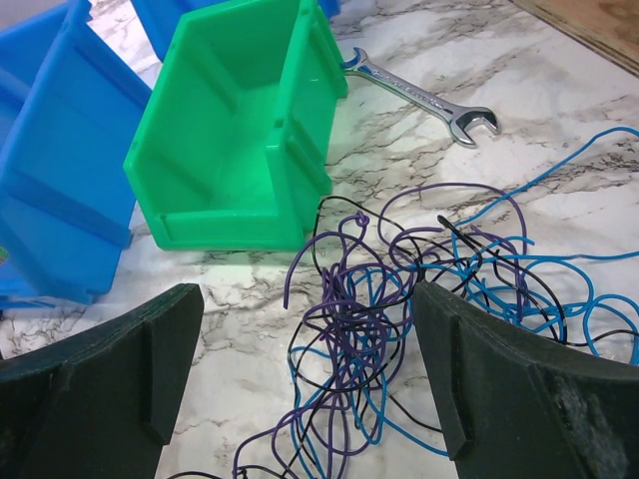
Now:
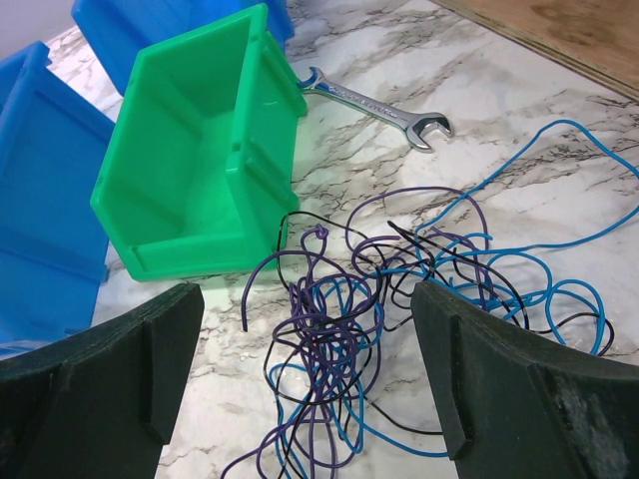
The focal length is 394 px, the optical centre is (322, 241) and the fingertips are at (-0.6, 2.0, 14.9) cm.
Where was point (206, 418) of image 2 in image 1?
[220, 392]
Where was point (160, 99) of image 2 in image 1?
[199, 66]
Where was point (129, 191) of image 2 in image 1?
[162, 157]
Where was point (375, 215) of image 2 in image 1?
[410, 207]
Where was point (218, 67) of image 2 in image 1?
[261, 39]
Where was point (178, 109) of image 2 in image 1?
[216, 78]
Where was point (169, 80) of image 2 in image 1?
[209, 48]
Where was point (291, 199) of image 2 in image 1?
[325, 181]
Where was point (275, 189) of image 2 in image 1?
[311, 170]
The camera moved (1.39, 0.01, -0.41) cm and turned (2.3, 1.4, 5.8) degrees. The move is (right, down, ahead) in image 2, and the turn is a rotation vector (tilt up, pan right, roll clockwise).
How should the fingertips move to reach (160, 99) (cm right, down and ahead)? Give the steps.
Same point in image 1: (199, 66)
Lens distortion: small, but the point shifts too little to triangulate reliably
Estimated depth ≈ 31.7 cm
Right of the camera ≈ -13.2 cm
Down from the camera ≈ -11.6 cm
From the fingertips = (right, down, depth) − fingertips = (-13.2, -11.6, 31.7) − (-0.6, 2.0, 14.9) = (-12.6, -13.6, 16.8) cm
Is that point where the fingertips would close? no
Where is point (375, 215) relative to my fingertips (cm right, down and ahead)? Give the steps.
Same point in image 1: (410, 207)
Lens distortion: small
Without the rotation = (410, 207) rotated by (-2.3, -1.4, -5.8) degrees = (397, 215)
Disparity in x = 397 − 375 = 22 px
Pixels from centre = 397 − 322 = 75 px
Depth = (focal length × move right − pixels from centre × move ahead) ÷ disparity = (394 × 1.39 − 75 × (-0.41)) ÷ 22 = (547.66 − (-30.75)) ÷ 22 = 578.41 ÷ 22 = 26.3 cm
Right of the camera = (x − centre x) × depth ÷ focal length = (375 − 322) × 26.3 ÷ 394 = 3.5 cm
Down from the camera = (y − centre y) × depth ÷ focal length = (215 − 241) × 26.3 ÷ 394 = -1.7 cm
From the fingertips = (right, down, depth) − fingertips = (3.5, -1.7, 26.3) − (-0.6, 2.0, 14.9) = (4.1, -3.7, 11.4) cm
Is that point where the fingertips would close? no
